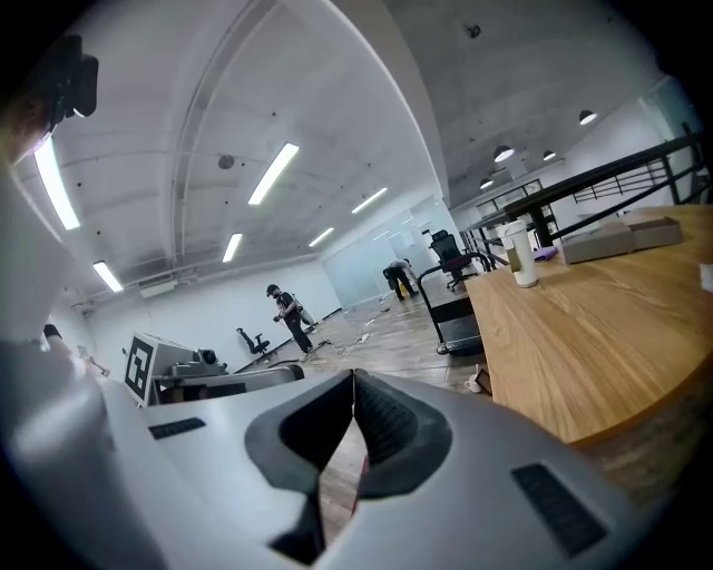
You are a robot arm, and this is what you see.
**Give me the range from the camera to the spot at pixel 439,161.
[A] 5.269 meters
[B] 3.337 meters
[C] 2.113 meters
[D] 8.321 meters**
C

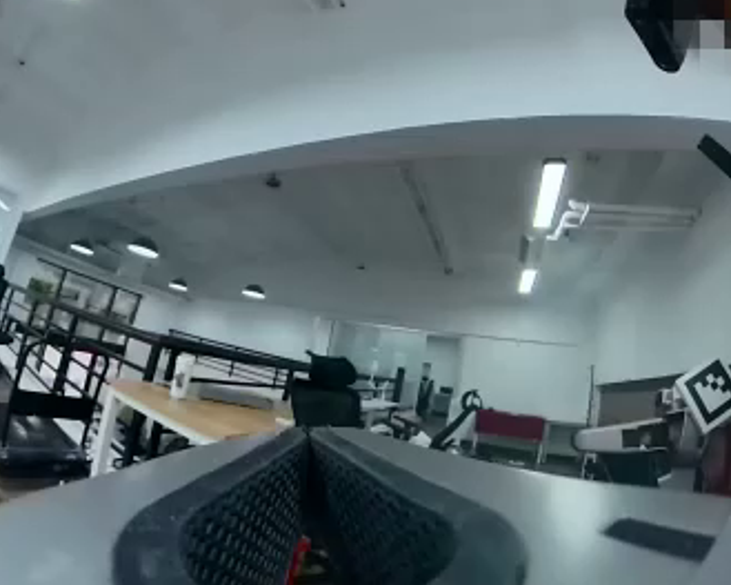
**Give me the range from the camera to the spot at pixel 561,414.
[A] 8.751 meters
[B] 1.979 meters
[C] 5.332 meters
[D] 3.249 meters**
C

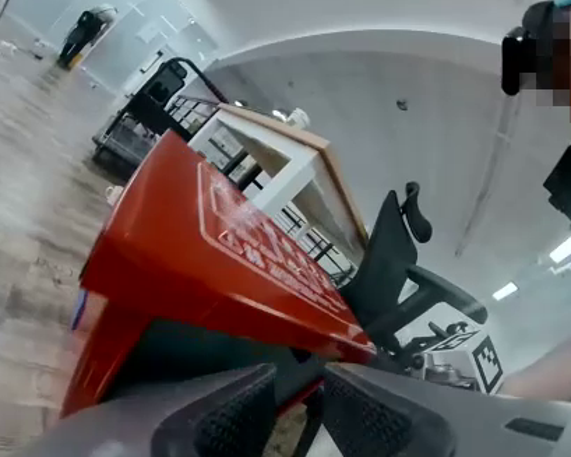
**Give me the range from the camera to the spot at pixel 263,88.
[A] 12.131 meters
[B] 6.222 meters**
B

